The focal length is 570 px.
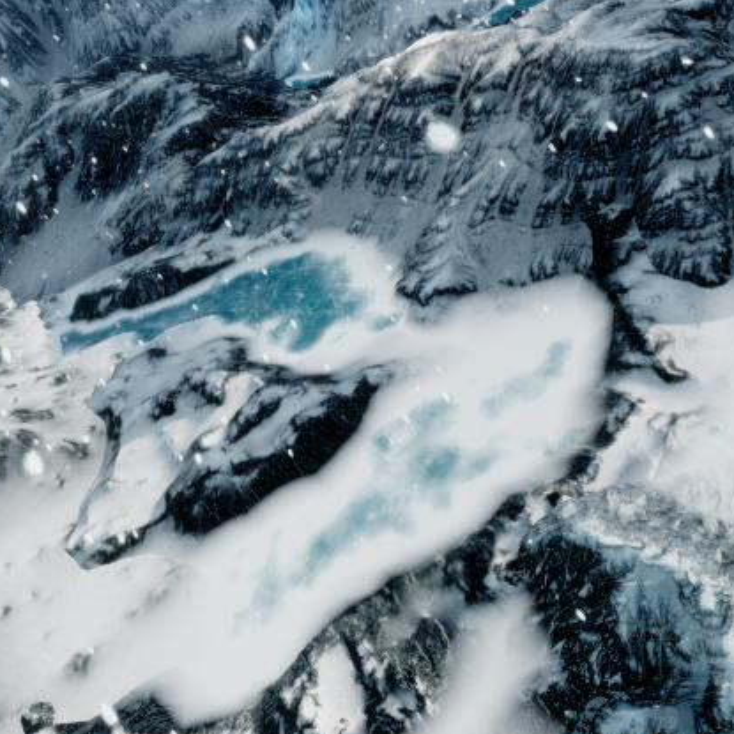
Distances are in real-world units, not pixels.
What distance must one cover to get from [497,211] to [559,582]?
483cm

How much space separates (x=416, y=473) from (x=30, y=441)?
18.8 ft

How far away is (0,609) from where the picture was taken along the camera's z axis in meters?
6.03

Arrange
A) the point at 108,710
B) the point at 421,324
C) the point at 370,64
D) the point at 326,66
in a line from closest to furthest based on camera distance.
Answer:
the point at 108,710 < the point at 421,324 < the point at 370,64 < the point at 326,66

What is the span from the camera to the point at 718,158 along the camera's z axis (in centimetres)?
567

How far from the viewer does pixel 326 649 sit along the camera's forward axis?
4.25 m

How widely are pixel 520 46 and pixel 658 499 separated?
7.24 m

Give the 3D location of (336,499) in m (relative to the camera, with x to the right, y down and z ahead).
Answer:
(-0.30, 1.36, 5.81)

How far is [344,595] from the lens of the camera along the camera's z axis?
16.0 ft

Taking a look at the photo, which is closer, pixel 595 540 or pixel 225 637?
pixel 595 540

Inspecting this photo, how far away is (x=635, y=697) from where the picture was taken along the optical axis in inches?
128

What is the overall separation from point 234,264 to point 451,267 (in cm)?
510

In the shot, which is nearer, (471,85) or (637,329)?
(637,329)

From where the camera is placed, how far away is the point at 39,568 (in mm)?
6427

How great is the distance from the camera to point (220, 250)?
37.1ft

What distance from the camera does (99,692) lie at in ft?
16.8

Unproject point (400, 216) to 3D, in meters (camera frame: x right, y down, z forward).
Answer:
(0.53, -2.33, 8.75)

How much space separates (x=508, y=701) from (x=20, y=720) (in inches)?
170

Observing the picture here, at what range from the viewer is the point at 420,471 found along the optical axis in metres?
5.73

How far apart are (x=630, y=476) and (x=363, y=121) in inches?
330

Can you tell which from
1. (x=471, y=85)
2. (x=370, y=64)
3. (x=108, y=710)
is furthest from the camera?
(x=370, y=64)

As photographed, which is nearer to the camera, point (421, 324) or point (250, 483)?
point (250, 483)

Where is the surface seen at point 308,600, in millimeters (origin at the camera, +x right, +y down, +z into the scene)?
(-518, 2101, 5114)
